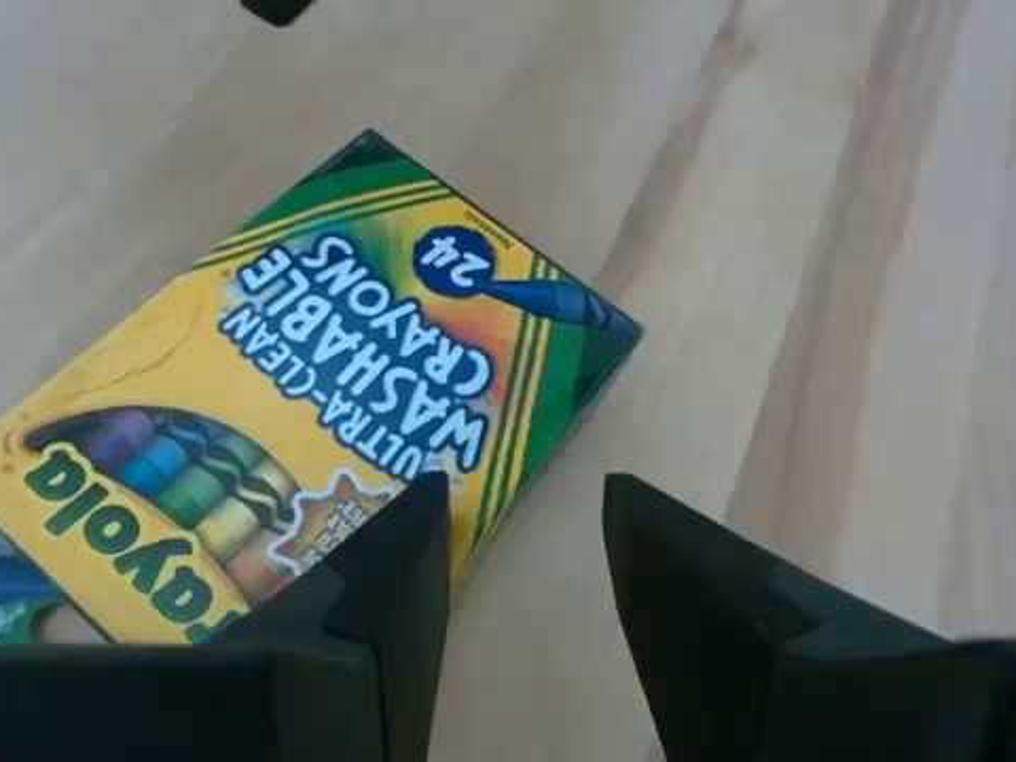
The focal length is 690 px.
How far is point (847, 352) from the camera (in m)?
0.168
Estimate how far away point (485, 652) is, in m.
0.130
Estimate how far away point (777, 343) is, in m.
0.166
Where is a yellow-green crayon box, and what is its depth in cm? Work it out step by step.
Location: (371, 348)
Edge pixels: (87, 612), (540, 254)
Apparent span = √((540 - 87)² + (612 - 254)²) = 577 px
Physical span ≈ 10.3 cm
Depth = focal length · physical span / apparent span = 690 · 10.3 / 577 = 12.3 cm
